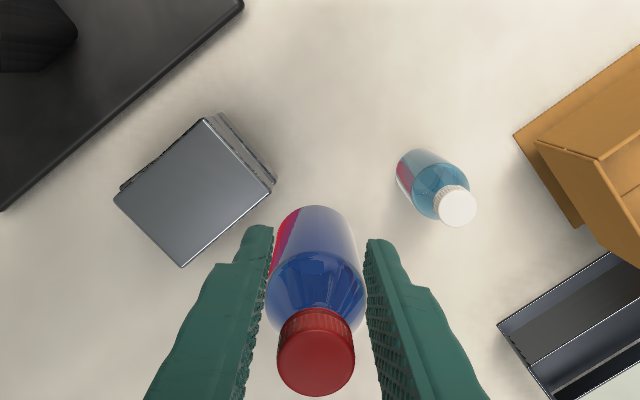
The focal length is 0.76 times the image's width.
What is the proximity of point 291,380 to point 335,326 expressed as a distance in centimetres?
2.1

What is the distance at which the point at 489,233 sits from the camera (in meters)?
0.410

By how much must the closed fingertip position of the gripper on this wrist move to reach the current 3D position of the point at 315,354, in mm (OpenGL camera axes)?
(0, -21, 62)

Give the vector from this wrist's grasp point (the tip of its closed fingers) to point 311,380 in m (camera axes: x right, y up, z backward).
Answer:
(-0.002, -0.030, 0.060)

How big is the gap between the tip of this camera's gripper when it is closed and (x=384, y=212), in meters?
0.206

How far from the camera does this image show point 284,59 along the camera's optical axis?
37.2 centimetres

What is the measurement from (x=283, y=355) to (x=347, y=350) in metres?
0.019

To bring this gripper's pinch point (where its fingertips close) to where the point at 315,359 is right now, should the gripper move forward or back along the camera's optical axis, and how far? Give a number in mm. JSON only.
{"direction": "back", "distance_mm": 61}

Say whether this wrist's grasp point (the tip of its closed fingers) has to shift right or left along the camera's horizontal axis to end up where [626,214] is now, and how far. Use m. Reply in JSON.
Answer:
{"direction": "right", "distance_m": 0.179}

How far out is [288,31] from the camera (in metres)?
0.367

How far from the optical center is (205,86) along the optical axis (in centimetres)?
37.7

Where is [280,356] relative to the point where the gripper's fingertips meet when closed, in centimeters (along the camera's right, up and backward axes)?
(-1.1, -2.2, 6.2)

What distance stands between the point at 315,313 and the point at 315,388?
0.87 inches

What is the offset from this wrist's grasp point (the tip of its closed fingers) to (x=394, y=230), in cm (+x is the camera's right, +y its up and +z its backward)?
(6.4, -0.1, -20.2)

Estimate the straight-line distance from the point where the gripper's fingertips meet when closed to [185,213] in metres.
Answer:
0.164

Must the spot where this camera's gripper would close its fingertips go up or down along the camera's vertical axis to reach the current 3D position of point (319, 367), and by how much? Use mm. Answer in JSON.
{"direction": "down", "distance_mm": 25}

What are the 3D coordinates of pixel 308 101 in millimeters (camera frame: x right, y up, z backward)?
(-9, 77, -381)

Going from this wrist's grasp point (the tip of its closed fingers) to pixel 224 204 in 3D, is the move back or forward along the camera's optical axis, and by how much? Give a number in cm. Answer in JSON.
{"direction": "forward", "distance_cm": 13.3}

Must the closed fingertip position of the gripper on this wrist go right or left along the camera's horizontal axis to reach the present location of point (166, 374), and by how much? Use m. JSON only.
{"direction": "left", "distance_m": 0.030}

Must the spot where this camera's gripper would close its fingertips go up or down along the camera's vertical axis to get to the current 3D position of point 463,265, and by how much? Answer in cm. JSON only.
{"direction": "down", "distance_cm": 3.1}
